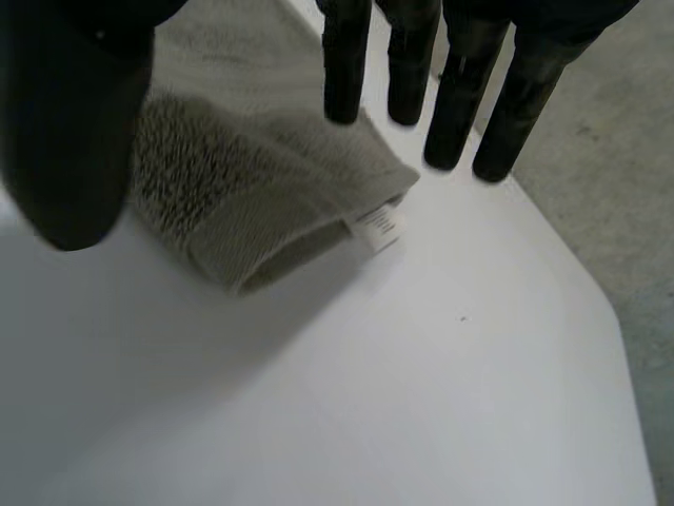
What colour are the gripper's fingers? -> The gripper's fingers are black.
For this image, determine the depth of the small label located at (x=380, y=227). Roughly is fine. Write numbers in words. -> twenty-five centimetres
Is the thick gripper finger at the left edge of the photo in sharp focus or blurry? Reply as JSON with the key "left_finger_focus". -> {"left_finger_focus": "blurry"}
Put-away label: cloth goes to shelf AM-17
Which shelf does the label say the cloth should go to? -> Shelf AM-17
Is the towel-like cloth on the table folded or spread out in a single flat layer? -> The cloth is folded over.
